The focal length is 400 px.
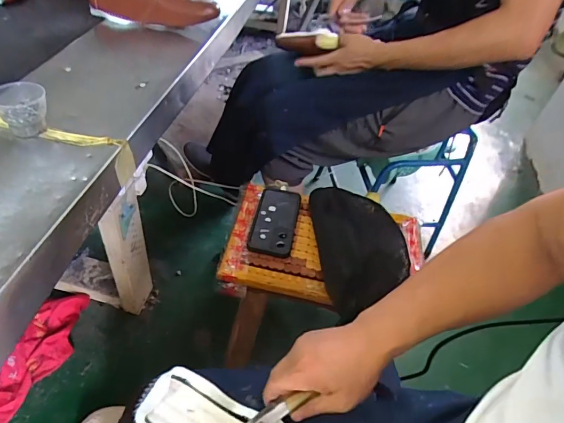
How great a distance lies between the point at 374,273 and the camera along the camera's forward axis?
25.72 inches

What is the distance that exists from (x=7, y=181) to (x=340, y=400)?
432 millimetres

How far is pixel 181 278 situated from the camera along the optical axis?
120.2cm

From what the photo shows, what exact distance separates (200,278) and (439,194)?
39.51 inches

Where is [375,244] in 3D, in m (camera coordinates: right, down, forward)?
(0.153, 0.056, 0.687)

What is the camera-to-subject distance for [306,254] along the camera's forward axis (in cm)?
72.2

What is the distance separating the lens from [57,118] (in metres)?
0.532

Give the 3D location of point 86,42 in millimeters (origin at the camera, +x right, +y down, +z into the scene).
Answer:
(-351, -301, 679)

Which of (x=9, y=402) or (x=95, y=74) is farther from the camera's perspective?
(x=9, y=402)

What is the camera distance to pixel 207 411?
39.4cm

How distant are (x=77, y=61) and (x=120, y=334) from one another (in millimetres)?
732

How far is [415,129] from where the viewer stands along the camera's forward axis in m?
0.958

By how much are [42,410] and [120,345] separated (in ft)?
0.759

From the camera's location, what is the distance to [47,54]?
0.728 m

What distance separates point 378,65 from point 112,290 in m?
0.864

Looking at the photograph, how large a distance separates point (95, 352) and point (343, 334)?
2.739ft

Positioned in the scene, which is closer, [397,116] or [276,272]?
[276,272]

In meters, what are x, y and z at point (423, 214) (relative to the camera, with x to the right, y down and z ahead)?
(0.548, 0.016, 1.650)

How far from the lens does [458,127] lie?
999 mm

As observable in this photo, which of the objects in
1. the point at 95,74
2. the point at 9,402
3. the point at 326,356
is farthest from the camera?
the point at 9,402

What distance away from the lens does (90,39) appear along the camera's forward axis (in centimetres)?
70.9

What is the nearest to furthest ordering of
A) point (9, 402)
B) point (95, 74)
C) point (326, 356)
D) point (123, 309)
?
point (326, 356) → point (95, 74) → point (9, 402) → point (123, 309)

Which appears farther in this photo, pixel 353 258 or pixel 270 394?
pixel 353 258
